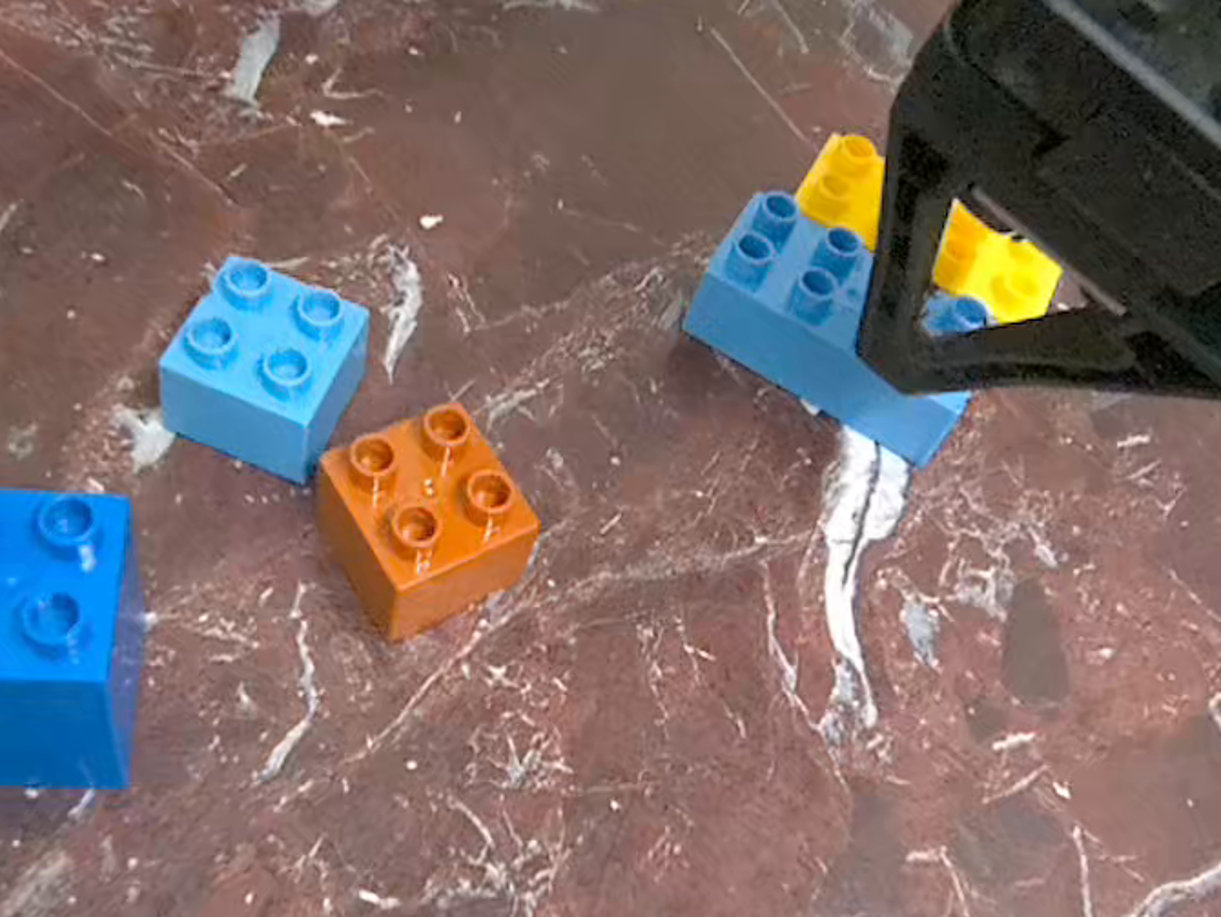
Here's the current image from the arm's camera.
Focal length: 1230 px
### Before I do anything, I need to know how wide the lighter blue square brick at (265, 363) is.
3.6 cm

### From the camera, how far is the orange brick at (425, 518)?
22.9 cm

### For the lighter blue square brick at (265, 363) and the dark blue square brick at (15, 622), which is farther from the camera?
The lighter blue square brick

